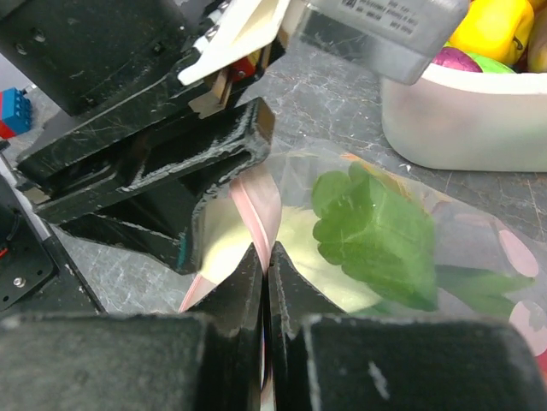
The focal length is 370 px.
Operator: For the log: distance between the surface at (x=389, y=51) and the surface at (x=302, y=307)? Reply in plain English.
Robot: About 68 mm apart.
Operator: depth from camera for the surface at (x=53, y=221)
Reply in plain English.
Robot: About 142 mm from the camera.
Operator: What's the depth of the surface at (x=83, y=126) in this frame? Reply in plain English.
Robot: 114 mm, roughly.
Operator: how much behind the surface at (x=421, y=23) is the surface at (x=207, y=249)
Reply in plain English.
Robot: By about 97 mm.
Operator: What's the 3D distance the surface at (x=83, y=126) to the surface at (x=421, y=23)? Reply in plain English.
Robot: Best guess: 103 mm.
